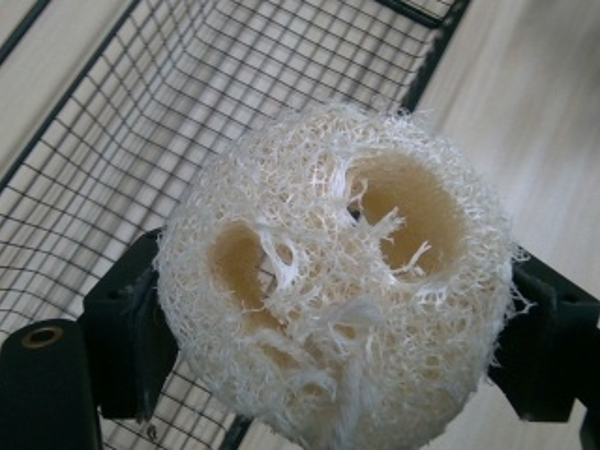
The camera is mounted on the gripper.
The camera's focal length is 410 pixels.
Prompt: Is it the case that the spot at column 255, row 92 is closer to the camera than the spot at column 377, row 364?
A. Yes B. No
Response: B.

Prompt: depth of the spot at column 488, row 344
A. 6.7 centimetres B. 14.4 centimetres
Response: A.

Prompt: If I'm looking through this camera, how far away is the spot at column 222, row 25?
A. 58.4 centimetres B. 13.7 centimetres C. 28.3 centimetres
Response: C.

